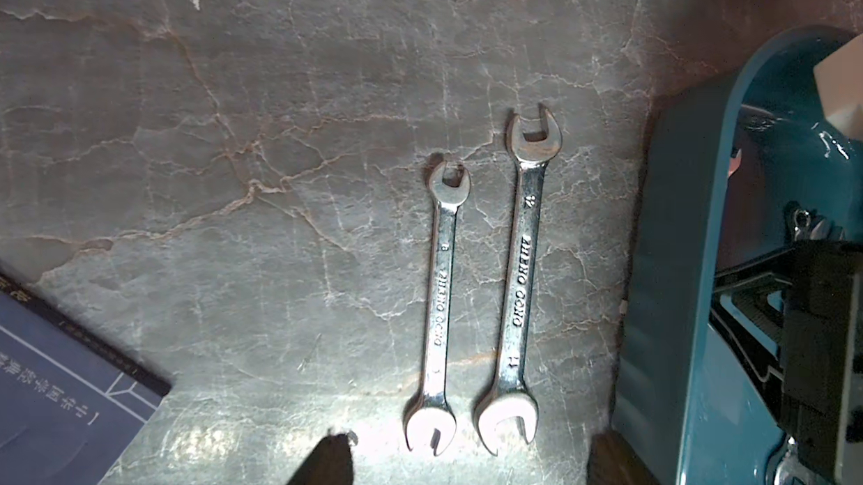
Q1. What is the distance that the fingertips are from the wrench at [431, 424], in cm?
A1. That's about 12.5 centimeters.

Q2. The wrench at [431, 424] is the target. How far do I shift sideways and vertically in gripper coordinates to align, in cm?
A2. Shift 1.8 centimeters to the left and 9.4 centimeters down.

